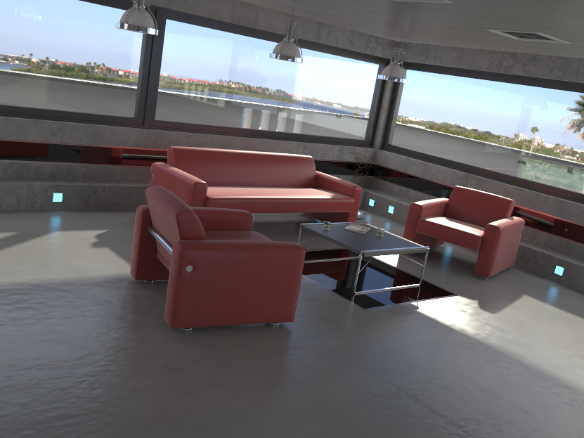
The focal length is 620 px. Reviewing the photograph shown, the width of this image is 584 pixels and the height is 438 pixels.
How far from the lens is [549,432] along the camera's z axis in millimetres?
3990

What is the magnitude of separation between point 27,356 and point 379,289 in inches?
137

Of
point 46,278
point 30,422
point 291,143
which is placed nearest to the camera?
point 30,422

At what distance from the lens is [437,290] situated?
6611 mm

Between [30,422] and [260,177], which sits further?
[260,177]

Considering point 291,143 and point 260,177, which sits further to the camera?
point 291,143

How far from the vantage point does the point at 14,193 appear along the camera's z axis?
22.4 feet

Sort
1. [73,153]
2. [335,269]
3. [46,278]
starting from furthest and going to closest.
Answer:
1. [73,153]
2. [335,269]
3. [46,278]

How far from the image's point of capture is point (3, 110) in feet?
22.7

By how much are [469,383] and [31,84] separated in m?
5.63

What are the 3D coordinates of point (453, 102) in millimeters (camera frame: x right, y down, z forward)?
(2497, -1790, 9615)

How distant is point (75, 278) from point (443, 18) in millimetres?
3910

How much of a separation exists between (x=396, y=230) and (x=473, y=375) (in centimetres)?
464

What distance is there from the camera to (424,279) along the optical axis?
6.91 m

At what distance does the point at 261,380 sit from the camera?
159 inches

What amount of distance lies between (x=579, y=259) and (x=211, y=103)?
206 inches

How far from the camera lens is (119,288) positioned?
5168mm

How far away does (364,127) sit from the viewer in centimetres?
1052

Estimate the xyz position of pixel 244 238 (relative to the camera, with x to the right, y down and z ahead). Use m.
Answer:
(-0.40, 0.17, 5.36)

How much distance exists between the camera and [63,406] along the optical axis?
3.39 m

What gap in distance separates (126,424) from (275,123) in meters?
6.55

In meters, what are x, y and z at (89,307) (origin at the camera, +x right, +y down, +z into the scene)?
(-1.52, 0.67, 4.70)

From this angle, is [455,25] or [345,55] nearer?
[455,25]
